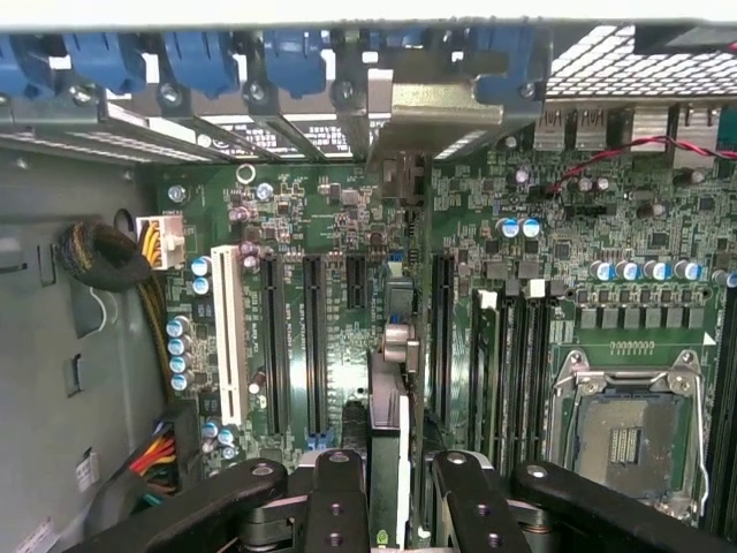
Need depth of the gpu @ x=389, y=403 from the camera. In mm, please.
138 mm
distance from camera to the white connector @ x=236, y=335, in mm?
213 mm
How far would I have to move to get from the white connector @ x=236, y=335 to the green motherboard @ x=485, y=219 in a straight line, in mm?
129 mm
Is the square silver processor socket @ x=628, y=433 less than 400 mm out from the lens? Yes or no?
yes
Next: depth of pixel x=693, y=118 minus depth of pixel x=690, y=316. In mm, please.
-36 mm
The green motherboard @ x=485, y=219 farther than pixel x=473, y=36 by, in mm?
125 mm
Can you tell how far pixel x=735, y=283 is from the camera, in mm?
210 mm
